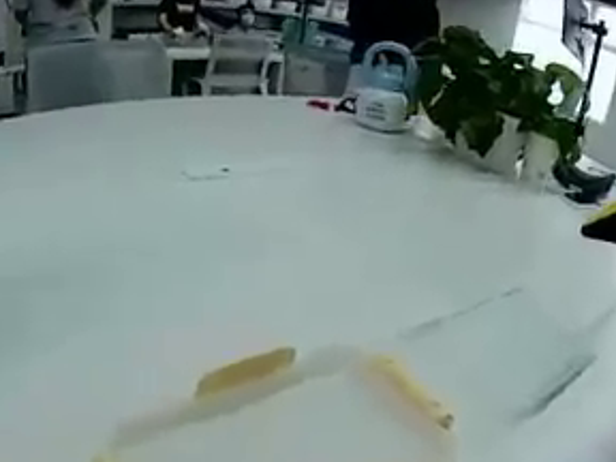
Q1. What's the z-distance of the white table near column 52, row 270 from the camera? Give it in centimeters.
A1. 34.3

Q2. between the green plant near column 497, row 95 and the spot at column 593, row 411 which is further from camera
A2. green plant near column 497, row 95

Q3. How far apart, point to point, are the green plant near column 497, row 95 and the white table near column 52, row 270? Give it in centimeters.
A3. 79.2

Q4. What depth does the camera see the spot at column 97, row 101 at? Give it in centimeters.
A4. 130.0

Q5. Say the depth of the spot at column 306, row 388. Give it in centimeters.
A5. 26.3

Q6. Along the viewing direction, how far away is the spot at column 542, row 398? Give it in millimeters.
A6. 283

